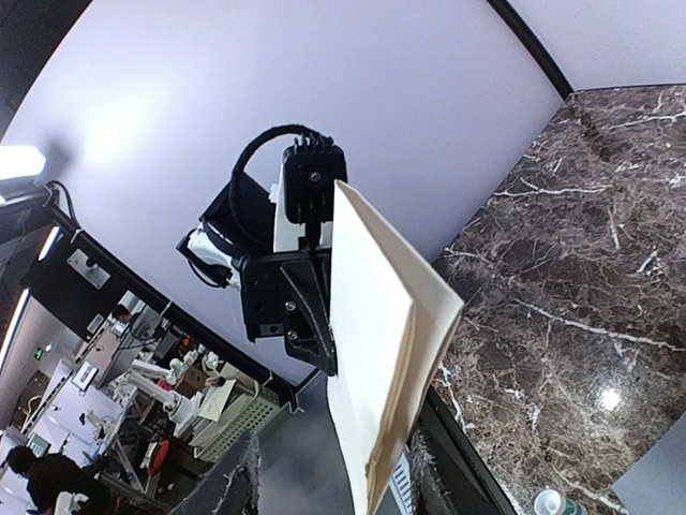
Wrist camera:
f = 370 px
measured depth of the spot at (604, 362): 0.322 m
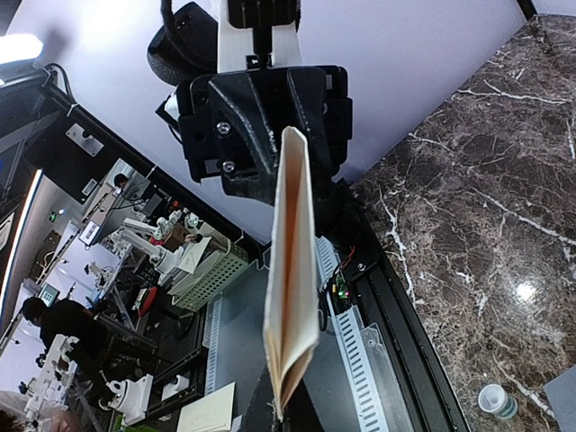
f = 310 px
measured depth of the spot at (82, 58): 0.536 m
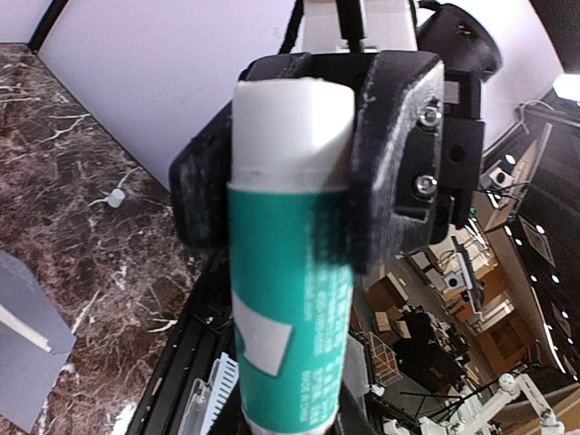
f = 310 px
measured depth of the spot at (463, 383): 3.184 m
